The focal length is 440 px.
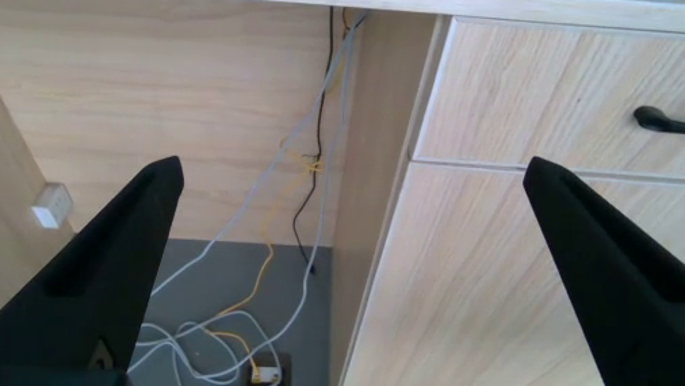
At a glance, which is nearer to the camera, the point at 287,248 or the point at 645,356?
the point at 645,356

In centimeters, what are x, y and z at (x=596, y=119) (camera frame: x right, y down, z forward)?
(19.5, -5.6, 34.8)

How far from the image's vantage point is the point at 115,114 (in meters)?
0.936

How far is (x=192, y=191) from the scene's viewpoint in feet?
3.671

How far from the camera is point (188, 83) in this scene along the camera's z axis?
34.65 inches

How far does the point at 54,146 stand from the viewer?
3.307 feet

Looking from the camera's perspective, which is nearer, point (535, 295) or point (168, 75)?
point (535, 295)

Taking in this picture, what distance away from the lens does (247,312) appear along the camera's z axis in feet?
3.685

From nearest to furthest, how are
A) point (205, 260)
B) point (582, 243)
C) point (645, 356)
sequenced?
point (645, 356)
point (582, 243)
point (205, 260)

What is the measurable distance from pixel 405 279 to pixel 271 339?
2.225 feet

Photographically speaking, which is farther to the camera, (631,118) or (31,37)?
(31,37)

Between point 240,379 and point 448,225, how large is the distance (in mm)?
790

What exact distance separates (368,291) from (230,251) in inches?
30.24

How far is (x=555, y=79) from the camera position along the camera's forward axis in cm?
32.4

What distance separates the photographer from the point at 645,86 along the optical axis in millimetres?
327

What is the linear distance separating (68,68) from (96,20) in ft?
0.456

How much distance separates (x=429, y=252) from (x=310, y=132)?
0.552m

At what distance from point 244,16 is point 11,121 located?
1.966ft

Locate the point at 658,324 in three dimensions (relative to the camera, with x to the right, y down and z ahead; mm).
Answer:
(55, 23, 79)

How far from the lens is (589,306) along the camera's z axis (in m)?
0.101

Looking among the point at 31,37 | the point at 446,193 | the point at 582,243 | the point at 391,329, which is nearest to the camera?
the point at 582,243

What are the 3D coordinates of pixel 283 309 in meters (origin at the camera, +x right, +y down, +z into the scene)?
(-0.153, 0.300, 1.140)

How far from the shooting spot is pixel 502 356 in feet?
2.194
